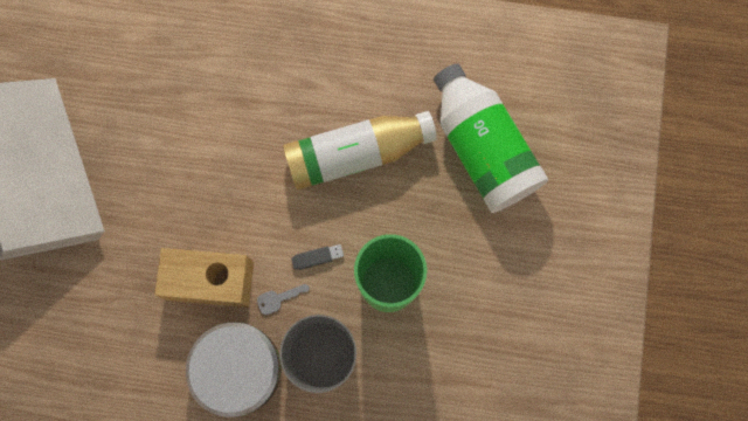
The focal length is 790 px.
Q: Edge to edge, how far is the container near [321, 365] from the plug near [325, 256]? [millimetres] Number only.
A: 53
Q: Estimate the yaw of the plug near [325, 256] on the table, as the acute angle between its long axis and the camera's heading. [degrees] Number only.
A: 75
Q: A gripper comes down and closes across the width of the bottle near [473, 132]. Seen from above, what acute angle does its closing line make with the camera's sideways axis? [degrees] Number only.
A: 28
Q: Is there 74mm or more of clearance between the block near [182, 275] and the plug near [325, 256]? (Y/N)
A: N
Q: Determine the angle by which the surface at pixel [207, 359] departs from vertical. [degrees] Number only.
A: 90
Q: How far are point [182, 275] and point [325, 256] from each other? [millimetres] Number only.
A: 136
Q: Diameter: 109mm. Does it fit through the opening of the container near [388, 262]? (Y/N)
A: N
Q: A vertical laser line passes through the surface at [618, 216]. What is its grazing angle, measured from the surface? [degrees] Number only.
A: 90
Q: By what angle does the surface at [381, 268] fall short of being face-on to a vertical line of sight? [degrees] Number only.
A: 1
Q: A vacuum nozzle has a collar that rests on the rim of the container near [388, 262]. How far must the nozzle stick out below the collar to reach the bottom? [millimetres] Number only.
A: 95
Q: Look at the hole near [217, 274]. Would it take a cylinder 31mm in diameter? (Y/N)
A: N
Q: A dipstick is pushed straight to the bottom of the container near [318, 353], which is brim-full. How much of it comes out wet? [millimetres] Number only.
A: 55
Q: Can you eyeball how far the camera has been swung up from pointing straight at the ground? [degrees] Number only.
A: 12
